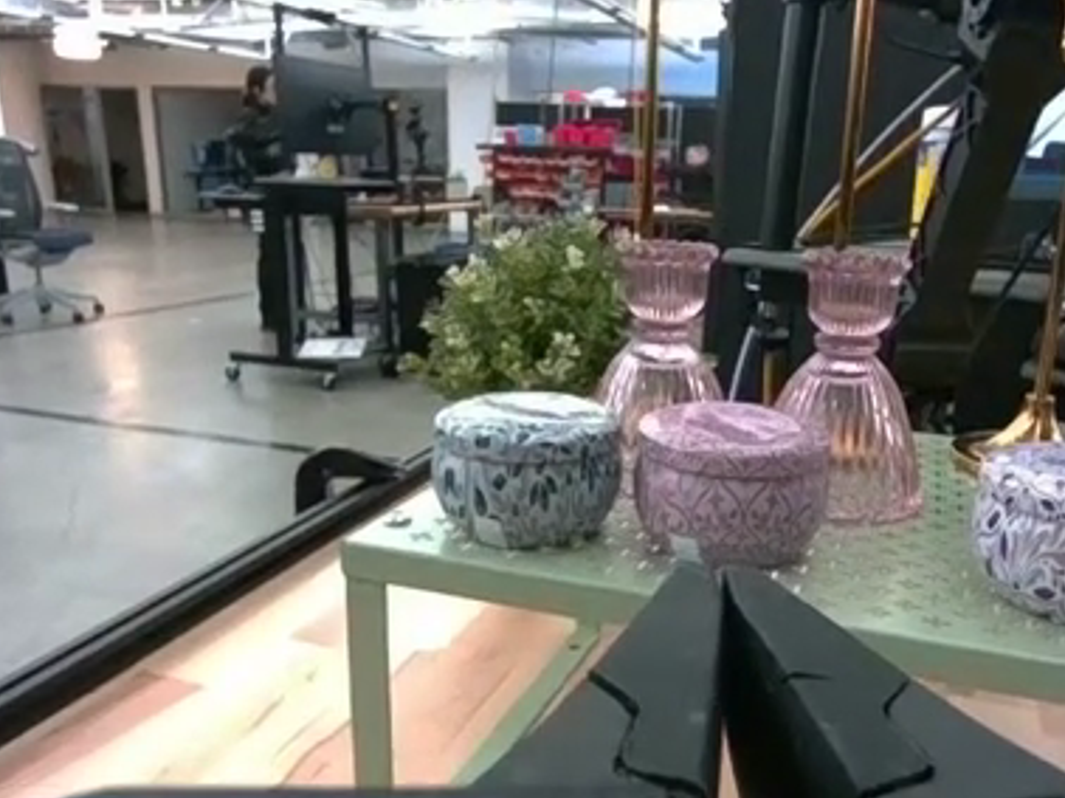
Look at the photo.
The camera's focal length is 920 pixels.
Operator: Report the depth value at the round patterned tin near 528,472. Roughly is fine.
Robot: Somewhere near 31 centimetres.
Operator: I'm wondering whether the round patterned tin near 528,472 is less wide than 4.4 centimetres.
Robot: no
